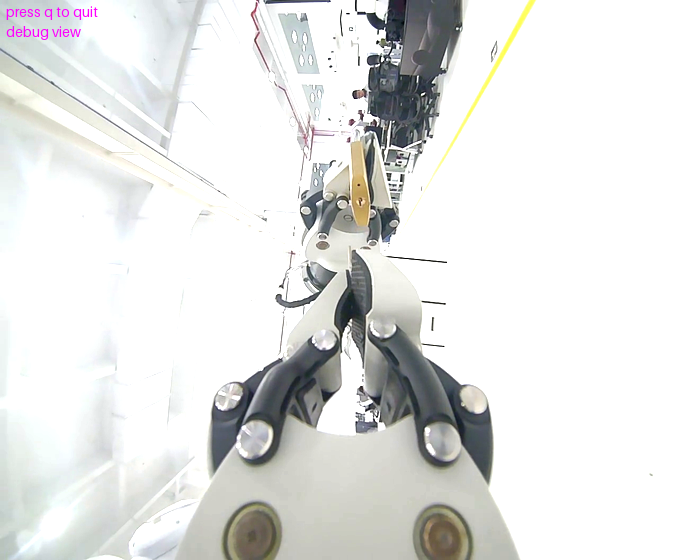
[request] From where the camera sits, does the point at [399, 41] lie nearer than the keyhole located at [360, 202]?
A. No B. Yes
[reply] A
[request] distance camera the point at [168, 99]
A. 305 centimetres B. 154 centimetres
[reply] A
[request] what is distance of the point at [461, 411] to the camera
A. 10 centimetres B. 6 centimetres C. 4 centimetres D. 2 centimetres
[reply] B
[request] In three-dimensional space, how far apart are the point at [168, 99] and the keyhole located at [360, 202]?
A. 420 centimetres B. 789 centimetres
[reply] A
